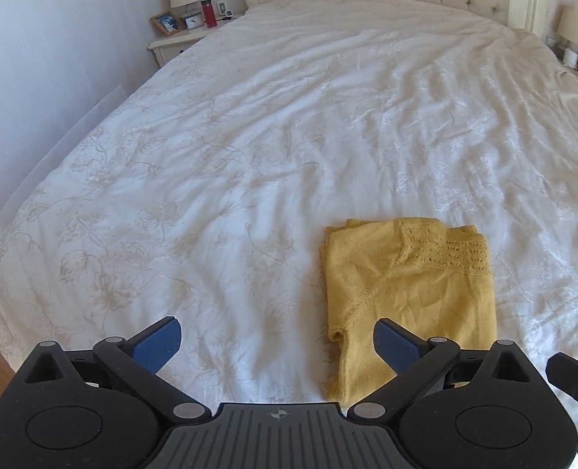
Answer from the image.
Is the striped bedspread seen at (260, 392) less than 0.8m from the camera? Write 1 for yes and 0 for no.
not in frame
Point to a white bedspread, then give the depth in metres.
(240, 149), 0.539m
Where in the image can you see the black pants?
not found
Give the pixel coordinates of the red bottle.
(210, 13)
